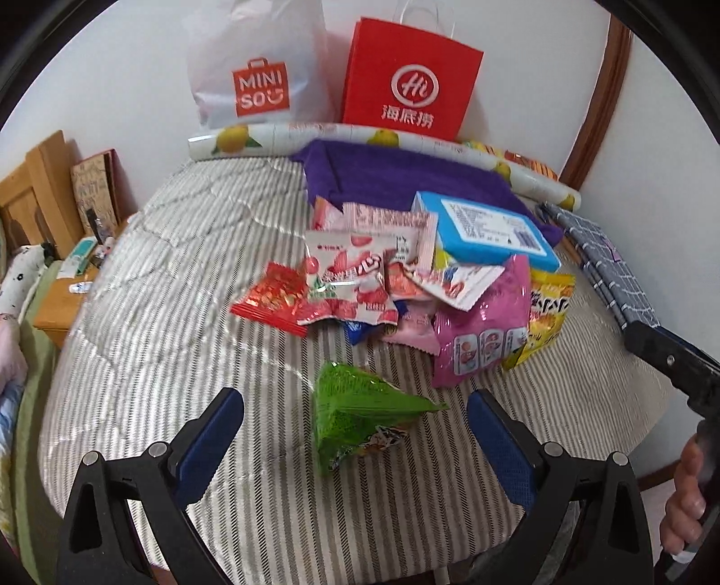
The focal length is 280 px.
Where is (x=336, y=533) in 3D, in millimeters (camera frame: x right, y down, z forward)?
(-11, 128, 123)

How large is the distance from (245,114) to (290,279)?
356mm

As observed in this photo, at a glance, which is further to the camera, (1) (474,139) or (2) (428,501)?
(1) (474,139)

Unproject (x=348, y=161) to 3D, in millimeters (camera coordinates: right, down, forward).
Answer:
(-10, -241, 397)

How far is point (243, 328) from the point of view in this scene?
19.7 centimetres

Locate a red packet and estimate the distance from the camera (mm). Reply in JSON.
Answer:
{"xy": [272, 299], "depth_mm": 186}

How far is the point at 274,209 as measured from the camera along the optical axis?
0.302 m

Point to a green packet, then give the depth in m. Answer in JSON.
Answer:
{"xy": [360, 414], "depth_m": 0.131}

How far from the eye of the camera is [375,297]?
0.595ft

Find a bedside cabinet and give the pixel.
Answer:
(59, 311)

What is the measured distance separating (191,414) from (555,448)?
19.4 centimetres

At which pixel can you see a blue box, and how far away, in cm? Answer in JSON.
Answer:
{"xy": [488, 232], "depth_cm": 23.2}

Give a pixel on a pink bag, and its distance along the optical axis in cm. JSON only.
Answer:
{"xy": [484, 322], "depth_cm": 17.7}

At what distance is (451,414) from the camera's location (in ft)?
0.595

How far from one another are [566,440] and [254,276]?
0.319m

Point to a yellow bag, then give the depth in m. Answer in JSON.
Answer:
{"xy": [547, 311], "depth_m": 0.193}

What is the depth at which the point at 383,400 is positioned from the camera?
13.5cm

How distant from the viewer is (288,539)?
0.381ft

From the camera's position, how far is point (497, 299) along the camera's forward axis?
17.7 cm

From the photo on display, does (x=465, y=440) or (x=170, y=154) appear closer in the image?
(x=465, y=440)

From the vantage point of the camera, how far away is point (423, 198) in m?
0.251

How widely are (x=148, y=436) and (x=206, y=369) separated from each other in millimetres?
67

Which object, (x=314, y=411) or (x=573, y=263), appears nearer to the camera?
(x=314, y=411)
